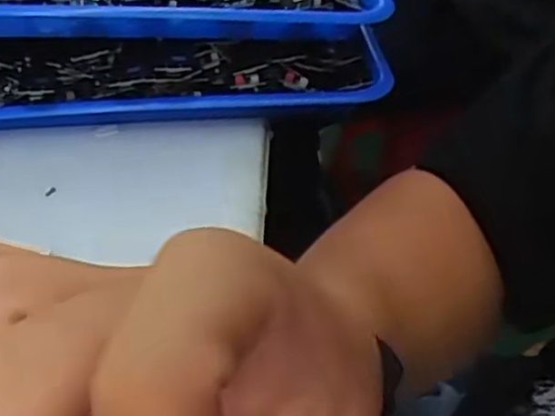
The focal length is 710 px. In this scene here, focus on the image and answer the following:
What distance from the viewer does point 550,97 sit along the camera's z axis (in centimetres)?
32.3

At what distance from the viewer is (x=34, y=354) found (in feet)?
0.34

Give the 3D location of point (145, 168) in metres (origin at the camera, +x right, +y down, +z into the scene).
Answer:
(-0.092, -0.028, 0.481)

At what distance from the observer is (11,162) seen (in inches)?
17.81

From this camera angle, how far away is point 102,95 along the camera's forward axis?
46.0cm

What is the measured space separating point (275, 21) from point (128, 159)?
0.13m

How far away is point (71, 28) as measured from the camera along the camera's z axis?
1.415ft

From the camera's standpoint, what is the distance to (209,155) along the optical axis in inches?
19.27

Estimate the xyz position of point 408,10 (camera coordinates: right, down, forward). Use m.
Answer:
(0.170, -0.270, 0.996)

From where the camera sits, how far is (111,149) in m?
0.47

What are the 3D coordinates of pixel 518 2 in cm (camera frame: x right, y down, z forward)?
(31.1, -27.6, 100.0)

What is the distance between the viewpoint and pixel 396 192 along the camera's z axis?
1.151ft

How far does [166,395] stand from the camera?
0.290ft

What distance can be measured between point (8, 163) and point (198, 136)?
0.426 feet
